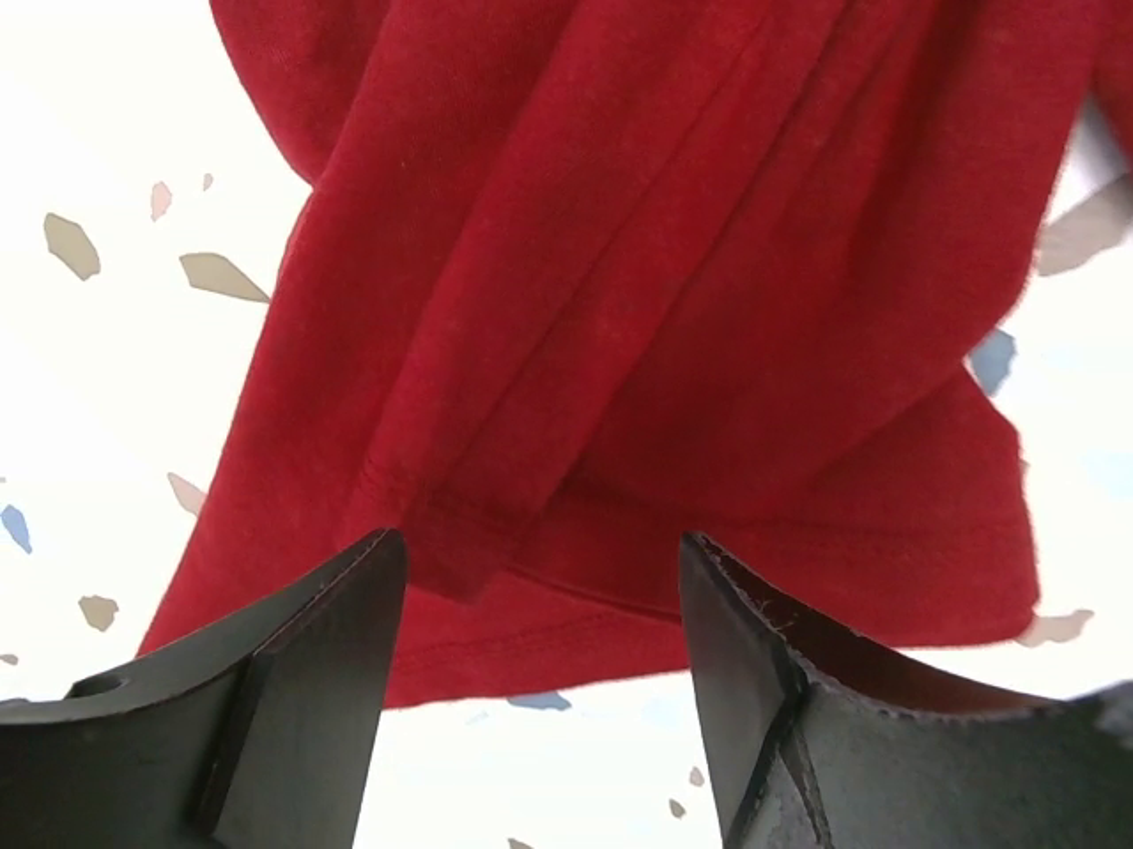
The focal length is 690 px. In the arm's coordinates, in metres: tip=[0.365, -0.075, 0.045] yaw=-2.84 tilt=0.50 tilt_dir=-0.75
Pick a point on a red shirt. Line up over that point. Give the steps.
Red shirt: pixel (673, 266)
Where the gripper would land: (562, 503)
Offset right in the picture ≈ 0.023 m
Offset up in the picture ≈ 0.058 m
Picture right, in the arm's axes = (cos(yaw), sin(yaw)) = (cos(-2.84), sin(-2.84)) = (-0.955, -0.297)
Picture up, in the arm's axes = (-sin(yaw), cos(yaw)) = (0.297, -0.955)
Move = offset right × picture right + offset up × picture up = 0.023 × (-0.955, -0.297) + 0.058 × (0.297, -0.955) = (-0.005, -0.062) m
New position = tip + move = (0.365, -0.075) + (-0.005, -0.062) = (0.360, -0.137) m
Length of the move = √((-0.005)² + (-0.062)²) = 0.062 m
Lined up before the move (within 0.02 m)? 0.062 ≥ 0.02, so no
